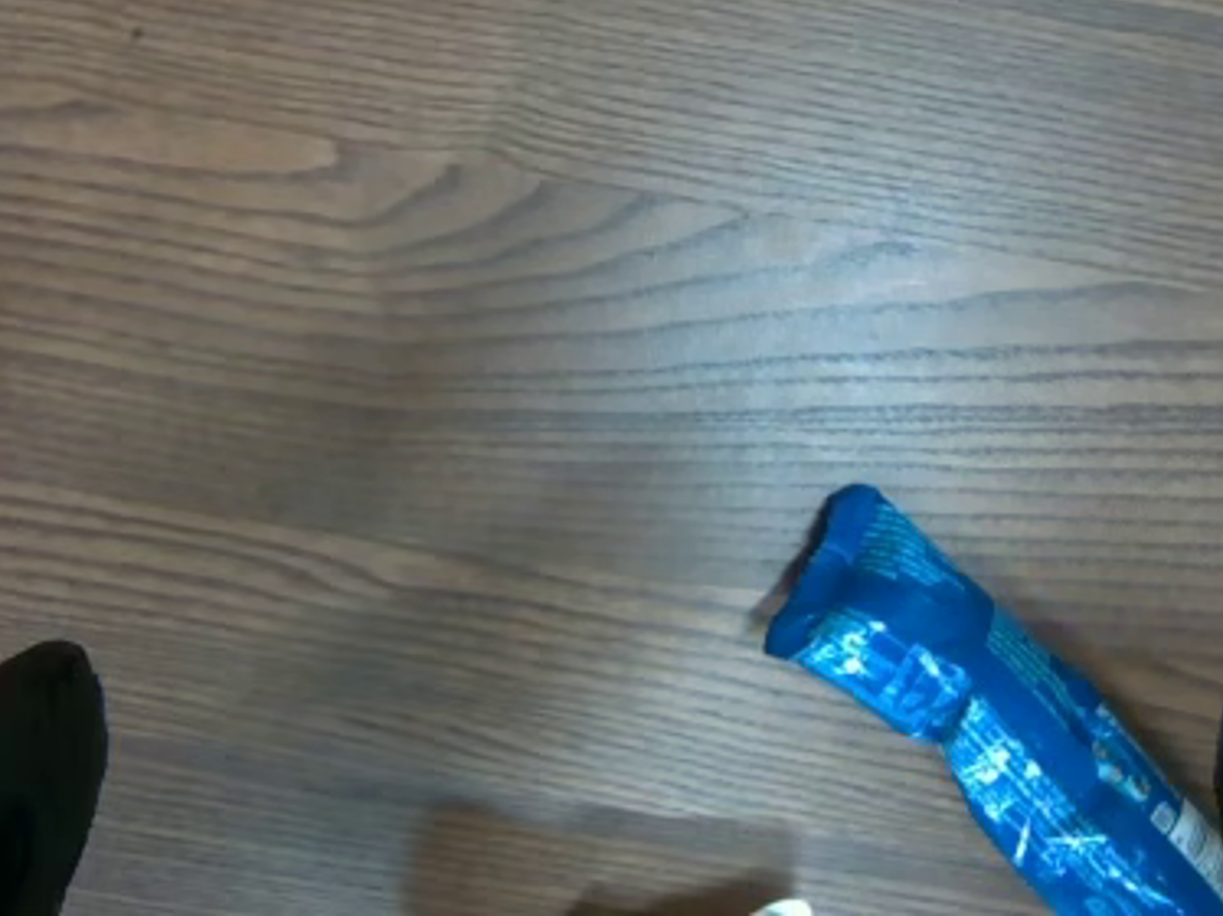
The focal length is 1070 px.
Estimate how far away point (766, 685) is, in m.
0.336
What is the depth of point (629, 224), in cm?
34.2
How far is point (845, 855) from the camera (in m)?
0.334
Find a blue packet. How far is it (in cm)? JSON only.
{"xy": [887, 623], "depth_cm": 30.7}
